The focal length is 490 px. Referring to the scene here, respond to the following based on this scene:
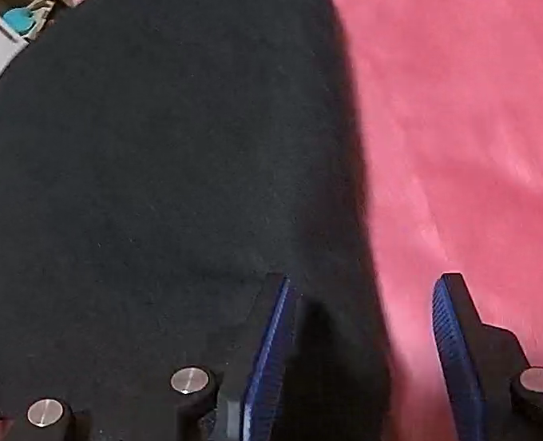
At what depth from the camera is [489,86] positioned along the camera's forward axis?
0.199 metres

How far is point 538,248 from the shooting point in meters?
0.164

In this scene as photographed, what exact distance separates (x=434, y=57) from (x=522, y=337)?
0.454 feet

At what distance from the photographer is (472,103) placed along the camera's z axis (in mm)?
200

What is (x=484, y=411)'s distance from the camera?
73 mm

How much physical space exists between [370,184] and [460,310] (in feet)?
0.369

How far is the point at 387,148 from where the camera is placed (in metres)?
0.211

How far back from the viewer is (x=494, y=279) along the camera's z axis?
0.168 m

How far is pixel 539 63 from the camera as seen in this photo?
190 mm

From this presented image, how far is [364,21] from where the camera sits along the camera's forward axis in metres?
0.253

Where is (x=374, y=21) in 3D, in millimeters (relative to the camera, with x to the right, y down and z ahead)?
(54, -108, 248)

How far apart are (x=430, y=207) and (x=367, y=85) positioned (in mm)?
74

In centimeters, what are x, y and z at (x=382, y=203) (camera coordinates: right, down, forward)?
(4.6, -0.7, 20.1)

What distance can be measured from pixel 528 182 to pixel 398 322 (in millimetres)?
75

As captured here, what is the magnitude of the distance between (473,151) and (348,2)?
0.428ft

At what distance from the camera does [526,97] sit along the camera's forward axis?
0.616 feet

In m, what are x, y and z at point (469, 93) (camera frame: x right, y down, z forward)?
(0.088, -0.056, 0.202)
